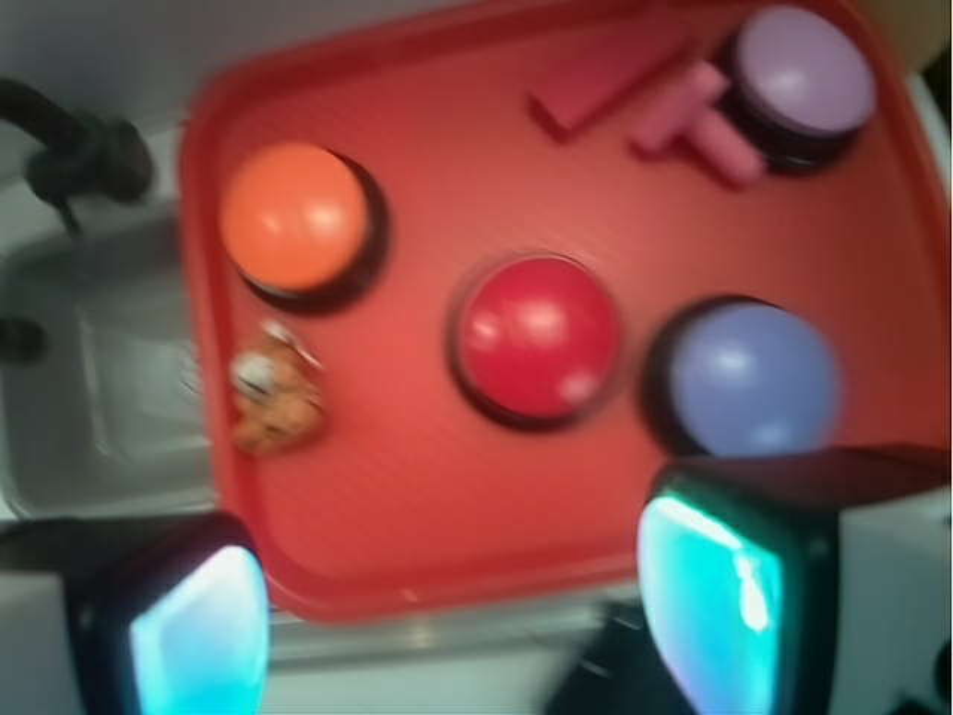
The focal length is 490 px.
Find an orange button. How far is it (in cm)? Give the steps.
Location: (292, 216)
Opposite edges: (241, 271), (346, 165)
Size in pixels = √((346 − 241)² + (271 − 165)²) = 149 px
True size ≈ 7.2 cm
Depth = focal length × true size / size in pixels = 490 × 7.2 / 149 = 23.7 cm
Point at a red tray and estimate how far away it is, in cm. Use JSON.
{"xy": [425, 505], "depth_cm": 25.0}
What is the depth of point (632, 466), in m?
0.240
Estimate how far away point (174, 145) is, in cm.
28.2
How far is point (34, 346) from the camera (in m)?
0.285
